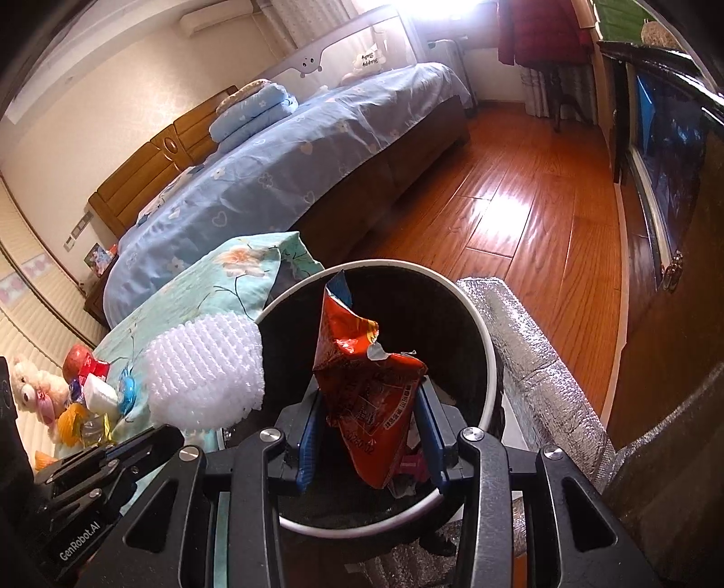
Q1. So is the surface at column 593, row 331 further from the camera than 300 millimeters, would you say? Write 1 for yes and 0 for no.
A1. 1

Q2. Looking at this photo, what's the depth of the surface at column 464, row 274?
A2. 776 millimeters

Q3. is the surface at column 457, row 431 more distant from the lens than the surface at column 208, row 284
Write 1 for yes and 0 for no.
A3. 0

Q4. Camera distance of the surface at column 307, row 160?
A4. 662 millimeters

